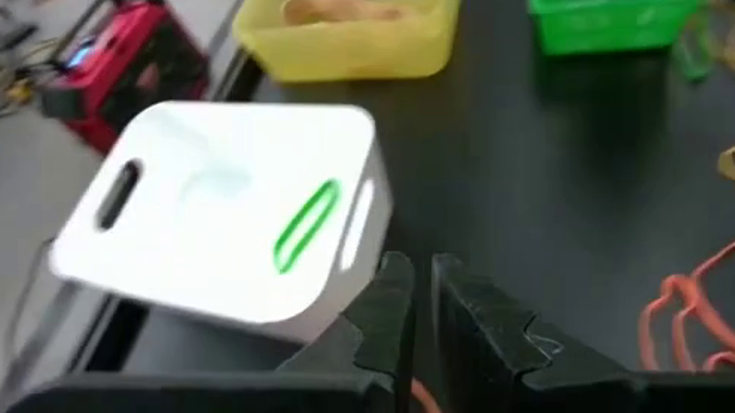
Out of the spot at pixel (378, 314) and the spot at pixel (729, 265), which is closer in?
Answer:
the spot at pixel (378, 314)
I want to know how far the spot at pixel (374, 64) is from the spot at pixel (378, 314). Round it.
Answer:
36 cm
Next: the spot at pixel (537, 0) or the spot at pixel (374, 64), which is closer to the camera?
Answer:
the spot at pixel (537, 0)
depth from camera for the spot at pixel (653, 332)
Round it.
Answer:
26 cm
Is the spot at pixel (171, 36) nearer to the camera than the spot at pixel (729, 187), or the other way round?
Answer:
the spot at pixel (729, 187)
